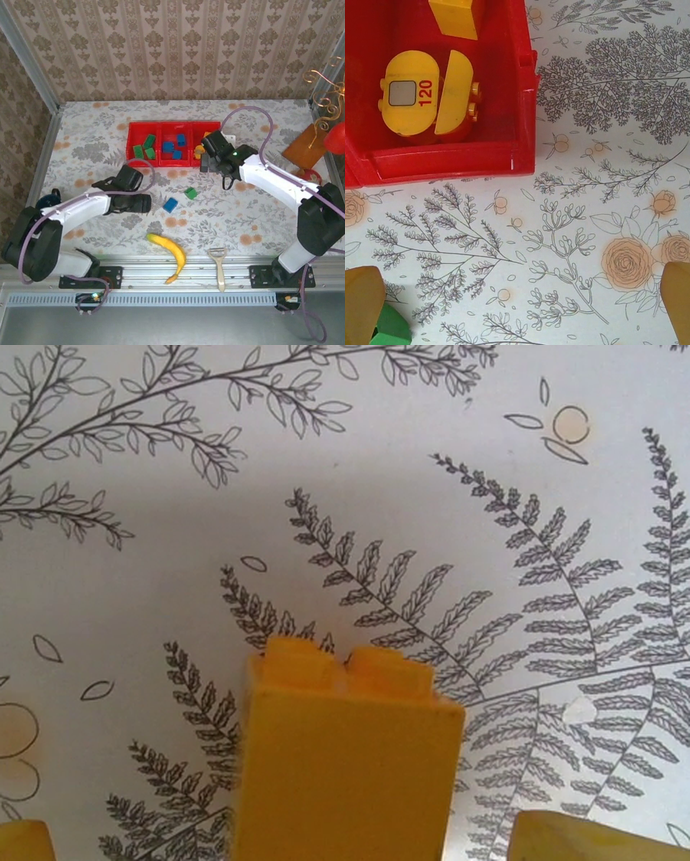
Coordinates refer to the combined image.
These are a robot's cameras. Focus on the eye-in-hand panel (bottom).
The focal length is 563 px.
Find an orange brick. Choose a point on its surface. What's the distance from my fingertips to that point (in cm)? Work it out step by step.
Where the fingertips would meet: pixel (280, 843), depth ≈ 9.4 cm
Orange brick: pixel (337, 788), depth ≈ 8.9 cm
Ahead = object depth − fingertip depth = 8.9 − 9.4 = -0.5 cm
Right of the fingertips ≈ 0.9 cm
Down from the fingertips ≈ -1.1 cm
Straight-line distance = √(ahead² + right² + down²) = √((-0.5)² + 0.9² + (-1.1)²) = 1.5 cm
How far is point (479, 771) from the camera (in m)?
0.116
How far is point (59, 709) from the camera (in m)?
0.109
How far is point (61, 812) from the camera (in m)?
0.111
